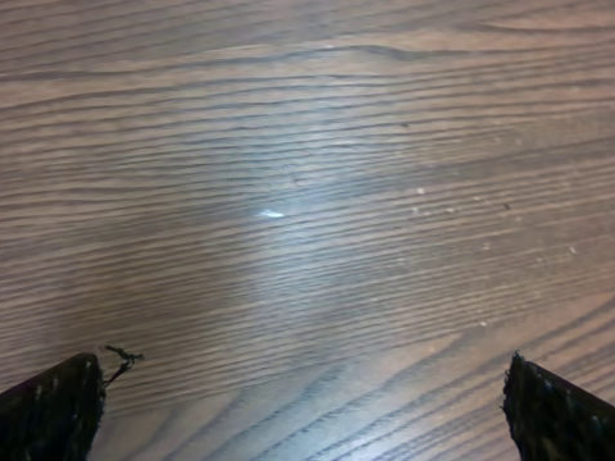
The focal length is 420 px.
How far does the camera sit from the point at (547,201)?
The point at (547,201) sits about 9.2 inches away.
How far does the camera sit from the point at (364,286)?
The point at (364,286) sits about 8.4 inches away.
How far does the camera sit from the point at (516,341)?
The point at (516,341) sits about 9.0 inches away.
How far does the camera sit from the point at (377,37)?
The point at (377,37) sits about 8.5 inches away.
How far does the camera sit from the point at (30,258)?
The point at (30,258) sits about 7.4 inches away.
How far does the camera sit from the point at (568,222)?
The point at (568,222) sits about 9.2 inches away.
